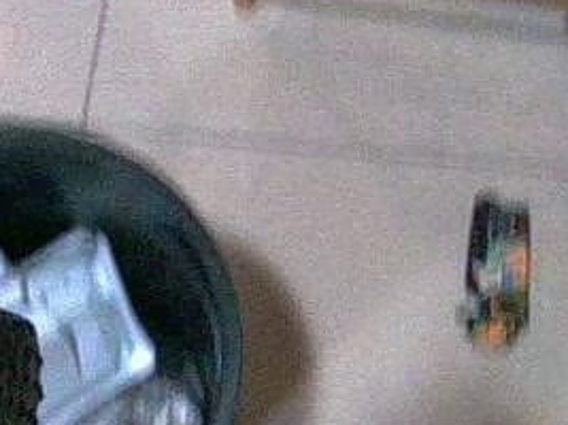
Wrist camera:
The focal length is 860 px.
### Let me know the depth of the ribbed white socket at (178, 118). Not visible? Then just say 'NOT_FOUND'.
NOT_FOUND

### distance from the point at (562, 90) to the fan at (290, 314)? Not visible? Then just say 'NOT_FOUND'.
NOT_FOUND

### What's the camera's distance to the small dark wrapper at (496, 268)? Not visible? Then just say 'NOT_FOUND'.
It's about 66.6cm away.

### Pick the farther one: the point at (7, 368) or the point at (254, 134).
The more distant is the point at (254, 134).

